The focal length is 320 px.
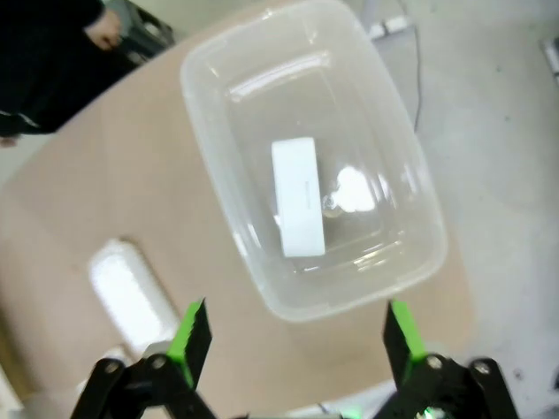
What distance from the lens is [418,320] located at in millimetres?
404

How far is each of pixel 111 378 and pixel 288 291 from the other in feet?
1.23

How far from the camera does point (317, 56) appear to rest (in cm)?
41.6

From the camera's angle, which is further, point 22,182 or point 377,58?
point 22,182

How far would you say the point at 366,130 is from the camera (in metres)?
0.41

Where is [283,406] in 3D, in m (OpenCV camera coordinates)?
(0.008, 0.318, 0.456)

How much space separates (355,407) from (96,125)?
2.142 feet

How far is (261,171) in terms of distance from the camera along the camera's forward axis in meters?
0.45

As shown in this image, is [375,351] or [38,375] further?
[38,375]

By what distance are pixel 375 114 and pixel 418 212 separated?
141 millimetres

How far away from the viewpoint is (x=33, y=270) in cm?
57.9

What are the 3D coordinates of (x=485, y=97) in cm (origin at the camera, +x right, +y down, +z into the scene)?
(78.4, -43.1, 100.6)

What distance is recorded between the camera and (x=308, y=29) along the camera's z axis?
40.9cm

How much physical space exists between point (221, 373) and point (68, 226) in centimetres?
40.3

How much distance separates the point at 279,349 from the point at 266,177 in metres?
0.26

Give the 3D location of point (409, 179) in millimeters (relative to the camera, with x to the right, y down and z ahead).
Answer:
(170, -40, 399)

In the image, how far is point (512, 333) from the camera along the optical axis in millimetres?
370

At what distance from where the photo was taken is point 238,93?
44.8 cm

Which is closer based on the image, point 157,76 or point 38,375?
point 157,76

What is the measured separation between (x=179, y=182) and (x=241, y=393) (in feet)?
1.17

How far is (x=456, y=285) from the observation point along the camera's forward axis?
39.0 cm
